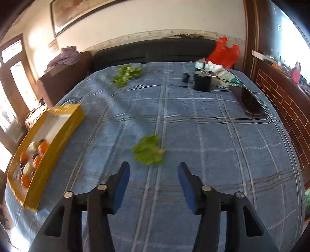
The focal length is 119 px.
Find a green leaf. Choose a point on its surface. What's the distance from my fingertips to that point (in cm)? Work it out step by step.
Where the fingertips would meet: at (154, 166), depth ≈ 12.9 cm
Green leaf: at (149, 150), depth ≈ 20.3 cm
Forward = object depth - fingertip depth = 20.3 - 12.9 = 7.4 cm
Right of the fingertips ≈ -0.7 cm
Down from the fingertips ≈ -0.8 cm
Distance = sqrt(forward^2 + right^2 + down^2) = sqrt(7.4^2 + (-0.7)^2 + (-0.8)^2) = 7.5 cm
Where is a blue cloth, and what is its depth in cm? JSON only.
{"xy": [213, 145], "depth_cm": 19.9}
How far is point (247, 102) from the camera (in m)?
0.25
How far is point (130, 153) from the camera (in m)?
0.21
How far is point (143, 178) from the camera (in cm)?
17.6
